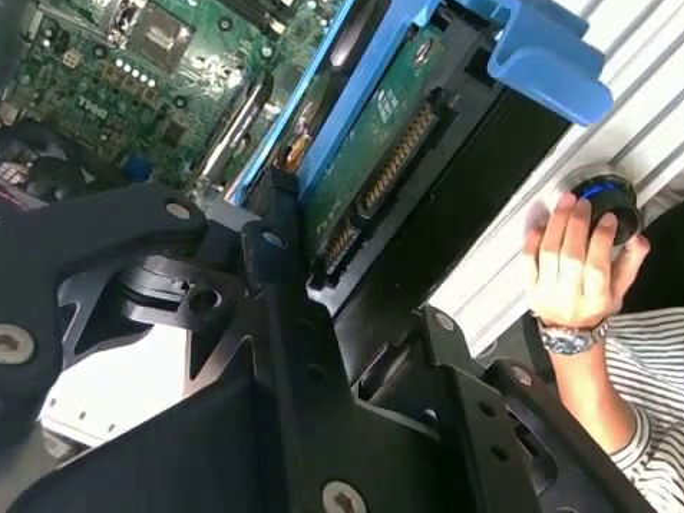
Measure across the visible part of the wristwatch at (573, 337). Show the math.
Real size ≈ 6.2 cm
Opposite edges: (541, 337), (604, 337)
Size in pixels = 604 - 541 = 63 px
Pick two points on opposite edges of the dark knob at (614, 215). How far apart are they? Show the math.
Real size ≈ 6.3 cm
Opposite edges: (595, 176), (627, 240)
Size in pixels = √((627 - 595)² + (240 - 176)²) = 72 px
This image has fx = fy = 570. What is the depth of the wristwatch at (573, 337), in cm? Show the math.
Depth = focal length × real size / size in pixels = 570 × 6.2 / 63 = 56.1 cm
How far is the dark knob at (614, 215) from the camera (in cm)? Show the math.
Depth = focal length × real size / size in pixels = 570 × 6.3 / 72 = 49.9 cm
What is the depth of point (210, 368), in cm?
10.3
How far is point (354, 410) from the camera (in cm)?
7.9
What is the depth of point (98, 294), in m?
0.096
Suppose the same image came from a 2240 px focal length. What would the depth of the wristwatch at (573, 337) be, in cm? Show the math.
Depth = focal length × real size / size in pixels = 2240 × 6.2 / 63 = 220.4 cm
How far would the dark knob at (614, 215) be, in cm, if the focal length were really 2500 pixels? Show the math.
Depth = focal length × real size / size in pixels = 2500 × 6.3 / 72 = 218.8 cm
